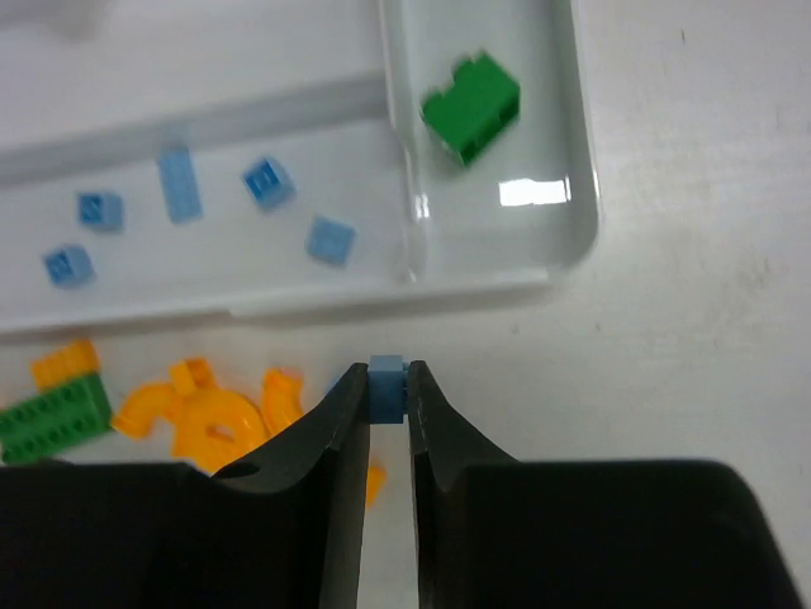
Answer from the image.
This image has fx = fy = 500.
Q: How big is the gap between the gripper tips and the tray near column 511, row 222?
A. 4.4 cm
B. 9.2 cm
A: B
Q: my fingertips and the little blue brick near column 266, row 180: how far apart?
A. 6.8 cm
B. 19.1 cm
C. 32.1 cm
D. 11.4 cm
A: D
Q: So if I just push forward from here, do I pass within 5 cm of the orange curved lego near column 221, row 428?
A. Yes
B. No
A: B
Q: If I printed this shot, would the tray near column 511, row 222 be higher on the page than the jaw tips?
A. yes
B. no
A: A
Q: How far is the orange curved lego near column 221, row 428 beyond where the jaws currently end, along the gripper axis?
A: 2.5 cm
